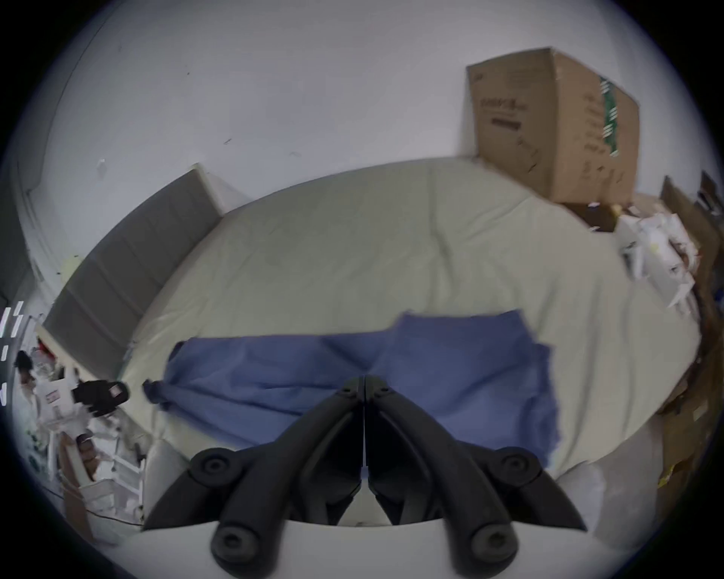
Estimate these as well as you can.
distance from camera to pixel (254, 259) (centimetres)? Reply in plain English.
That's 53.7 cm.

which is nearer, pixel (486, 322) or pixel (217, 342)
Reply in plain English.
Closer: pixel (486, 322)

Camera-to-pixel (391, 288) range (centimetres)? Reply in plain English.
34.8 cm from the camera.

How far off is pixel (270, 310) from whoever took this picture (centimetres)? Reply in plain English.
Depth: 38.0 cm.

Please report the distance between the lens and pixel (272, 227). I need it in centimetres. Reply in plain English.
About 66.3 cm.

How far does pixel (403, 196) lie from the point of view of this shot (centimetres)? Reply in plain English.
Pixel (403, 196) sits about 59.2 cm away.

